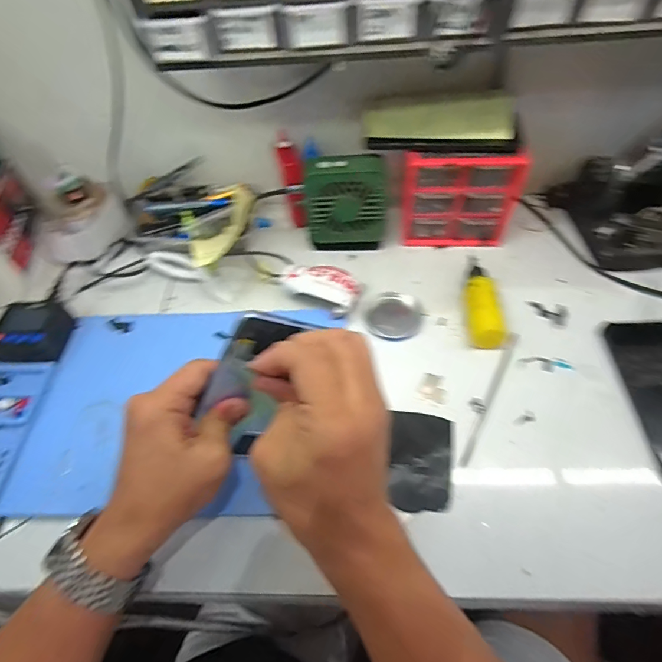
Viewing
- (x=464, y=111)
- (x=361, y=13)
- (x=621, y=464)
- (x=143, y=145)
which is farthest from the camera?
(x=143, y=145)

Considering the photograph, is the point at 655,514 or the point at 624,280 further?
the point at 624,280

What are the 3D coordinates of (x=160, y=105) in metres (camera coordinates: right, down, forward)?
(-0.199, -0.263, 0.491)

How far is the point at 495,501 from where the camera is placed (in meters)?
0.360

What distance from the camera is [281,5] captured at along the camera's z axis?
33.0cm

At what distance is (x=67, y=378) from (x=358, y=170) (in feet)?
1.271

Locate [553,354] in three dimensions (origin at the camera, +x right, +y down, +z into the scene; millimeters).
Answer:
(233, 24, 441)

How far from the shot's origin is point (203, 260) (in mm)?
454

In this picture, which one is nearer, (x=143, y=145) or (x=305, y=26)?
(x=305, y=26)

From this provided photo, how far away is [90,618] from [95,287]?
380 mm

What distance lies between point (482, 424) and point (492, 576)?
12.7cm

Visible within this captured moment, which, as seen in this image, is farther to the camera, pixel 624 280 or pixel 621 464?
pixel 624 280

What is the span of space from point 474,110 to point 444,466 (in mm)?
378

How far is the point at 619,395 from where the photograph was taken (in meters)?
0.410

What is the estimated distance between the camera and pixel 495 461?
38.0 cm

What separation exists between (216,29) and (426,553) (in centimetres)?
45.8

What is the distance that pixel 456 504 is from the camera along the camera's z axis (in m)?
0.361

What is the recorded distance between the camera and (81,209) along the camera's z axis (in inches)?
21.21

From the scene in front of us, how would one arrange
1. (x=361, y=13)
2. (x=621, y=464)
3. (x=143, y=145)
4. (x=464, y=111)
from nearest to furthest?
1. (x=361, y=13)
2. (x=621, y=464)
3. (x=464, y=111)
4. (x=143, y=145)

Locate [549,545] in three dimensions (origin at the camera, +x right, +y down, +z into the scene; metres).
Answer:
(0.175, 0.172, 0.336)

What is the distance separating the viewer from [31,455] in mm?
396

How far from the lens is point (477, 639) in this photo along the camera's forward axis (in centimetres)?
24.8

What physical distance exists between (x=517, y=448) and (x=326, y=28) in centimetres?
39.4
